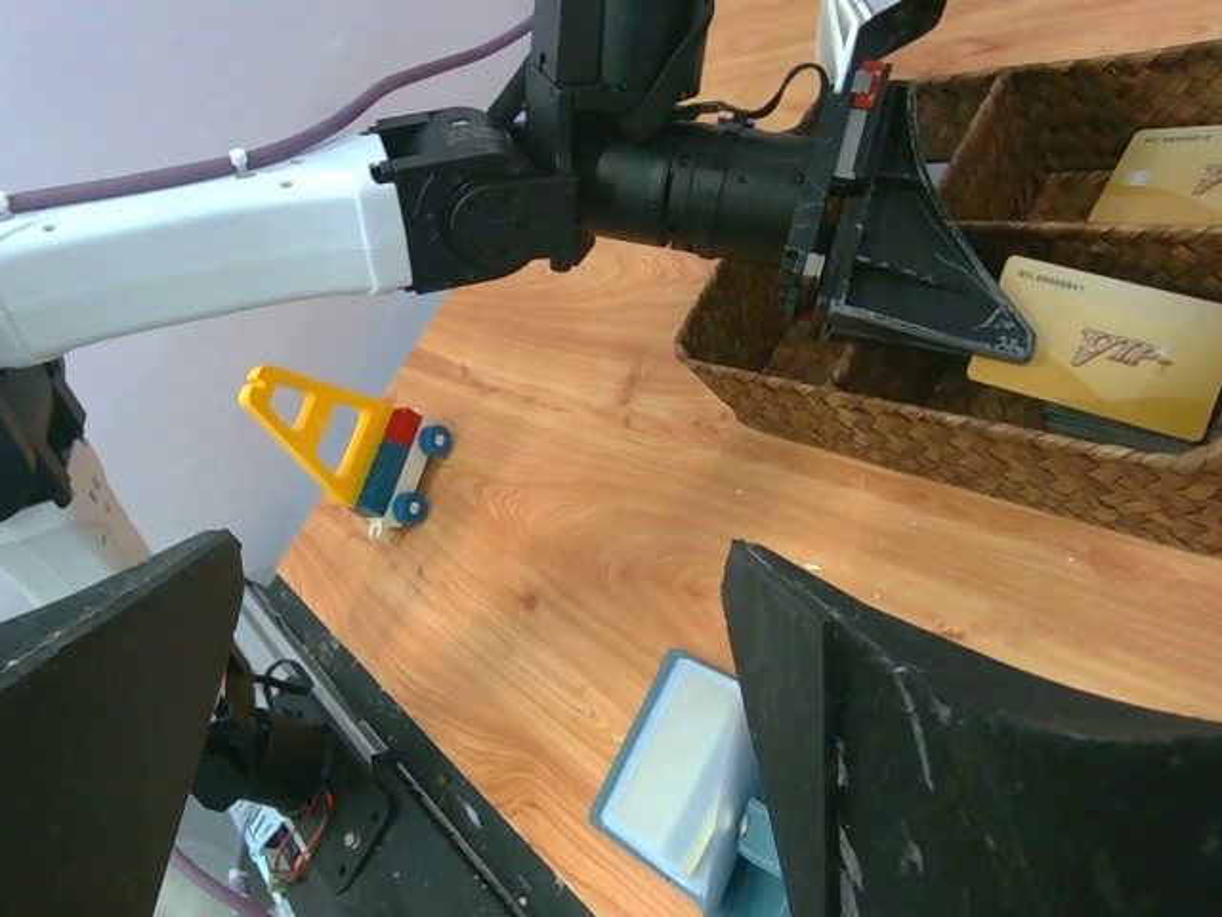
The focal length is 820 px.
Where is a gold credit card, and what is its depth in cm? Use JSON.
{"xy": [1129, 363], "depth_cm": 31.9}
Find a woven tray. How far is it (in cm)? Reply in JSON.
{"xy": [1033, 125], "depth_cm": 41.4}
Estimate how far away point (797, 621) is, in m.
0.11
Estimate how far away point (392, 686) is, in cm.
61.2
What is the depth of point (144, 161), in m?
0.72
